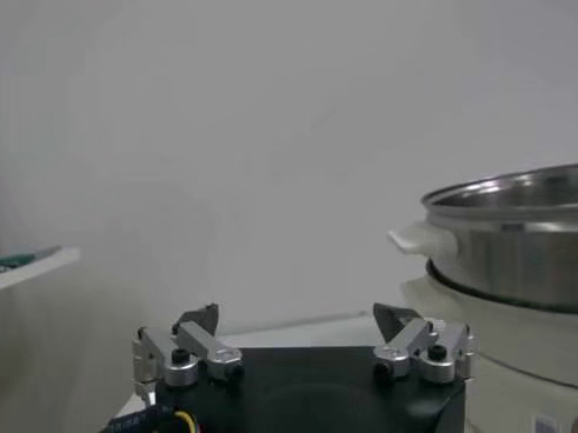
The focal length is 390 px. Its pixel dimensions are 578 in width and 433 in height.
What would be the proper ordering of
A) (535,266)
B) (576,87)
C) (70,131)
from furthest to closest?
1. (70,131)
2. (576,87)
3. (535,266)

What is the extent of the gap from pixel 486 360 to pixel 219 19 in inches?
24.77

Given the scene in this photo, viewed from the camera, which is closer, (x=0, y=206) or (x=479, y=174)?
(x=479, y=174)

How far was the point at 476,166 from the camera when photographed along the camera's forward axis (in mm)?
653

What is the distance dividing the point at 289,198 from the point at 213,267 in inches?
7.37

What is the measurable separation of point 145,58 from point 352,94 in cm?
36.6

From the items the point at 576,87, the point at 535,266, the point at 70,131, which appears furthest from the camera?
the point at 70,131

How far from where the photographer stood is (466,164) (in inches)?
25.71

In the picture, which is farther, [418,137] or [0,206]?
[0,206]

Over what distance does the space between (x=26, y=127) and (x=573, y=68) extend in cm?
94.4

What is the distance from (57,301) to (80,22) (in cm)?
51.7

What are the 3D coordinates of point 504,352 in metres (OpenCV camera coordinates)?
(0.168, 0.106, 0.304)

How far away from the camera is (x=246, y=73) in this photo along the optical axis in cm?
66.1

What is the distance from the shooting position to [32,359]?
2.438 feet

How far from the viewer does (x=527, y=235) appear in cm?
26.7

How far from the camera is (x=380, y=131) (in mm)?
656

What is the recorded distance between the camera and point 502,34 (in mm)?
627

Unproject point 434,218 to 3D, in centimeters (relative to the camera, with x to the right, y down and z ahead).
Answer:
(13.1, 0.2, 35.1)

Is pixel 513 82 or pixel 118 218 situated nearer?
pixel 513 82

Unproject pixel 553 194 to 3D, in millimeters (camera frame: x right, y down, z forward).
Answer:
(309, -25, 458)

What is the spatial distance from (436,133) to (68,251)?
62.4 cm

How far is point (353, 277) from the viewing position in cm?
68.8

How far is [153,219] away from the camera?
69.9cm
